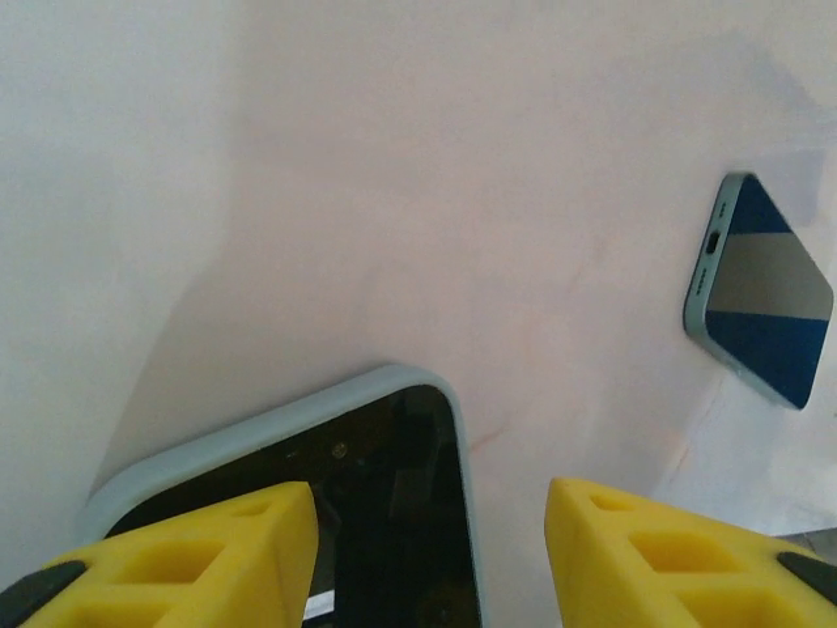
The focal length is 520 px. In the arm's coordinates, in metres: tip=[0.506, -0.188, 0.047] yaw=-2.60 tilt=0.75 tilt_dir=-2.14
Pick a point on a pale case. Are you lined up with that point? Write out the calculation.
Pale case: at (262, 429)
Going straight down, the gripper lands at: (381, 476)
Gap right in the image ≈ -0.023 m
Gap up in the image ≈ 0.015 m
Image right, in the arm's axes = (cos(yaw), sin(yaw)) = (cos(-2.60), sin(-2.60)) = (-0.857, -0.516)
Image up, in the arm's axes = (-sin(yaw), cos(yaw)) = (0.516, -0.857)
Move = gap right × image right + gap up × image up = -0.023 × (-0.857, -0.516) + 0.015 × (0.516, -0.857) = (0.027, -0.001) m
New position = tip + move = (0.506, -0.188) + (0.027, -0.001) = (0.533, -0.189) m
Length of the move = √(0.027² + (-0.001)²) = 0.027 m
Lined up (within 0.02 m)? 0.027 ≥ 0.02, so no
